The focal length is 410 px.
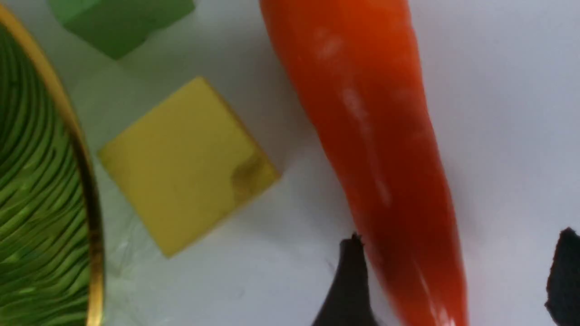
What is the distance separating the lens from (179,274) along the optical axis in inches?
5.87

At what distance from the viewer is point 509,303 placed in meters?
0.145

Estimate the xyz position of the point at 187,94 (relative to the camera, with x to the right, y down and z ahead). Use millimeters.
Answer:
(-33, -22, 121)

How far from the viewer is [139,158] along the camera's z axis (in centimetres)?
11.9

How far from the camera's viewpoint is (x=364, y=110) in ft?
0.389

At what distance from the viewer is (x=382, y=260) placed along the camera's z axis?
128mm

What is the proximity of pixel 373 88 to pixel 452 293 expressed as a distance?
0.067 m

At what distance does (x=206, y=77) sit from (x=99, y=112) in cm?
4.2

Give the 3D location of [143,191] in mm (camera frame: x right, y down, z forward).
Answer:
(-44, 6, 118)

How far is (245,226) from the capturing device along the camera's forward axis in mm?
150

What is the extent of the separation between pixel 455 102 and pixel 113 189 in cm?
13.1

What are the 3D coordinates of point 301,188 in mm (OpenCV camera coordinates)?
(1, 6, 150)

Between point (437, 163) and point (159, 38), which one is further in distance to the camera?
point (159, 38)

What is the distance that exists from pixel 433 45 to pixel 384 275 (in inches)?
3.39

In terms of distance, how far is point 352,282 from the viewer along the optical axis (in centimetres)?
9.0

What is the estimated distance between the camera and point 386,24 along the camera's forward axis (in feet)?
0.387

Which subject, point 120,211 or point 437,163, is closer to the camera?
point 437,163

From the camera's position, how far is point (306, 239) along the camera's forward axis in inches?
5.85

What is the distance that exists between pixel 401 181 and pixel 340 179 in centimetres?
2.0

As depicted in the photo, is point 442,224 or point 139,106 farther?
point 139,106
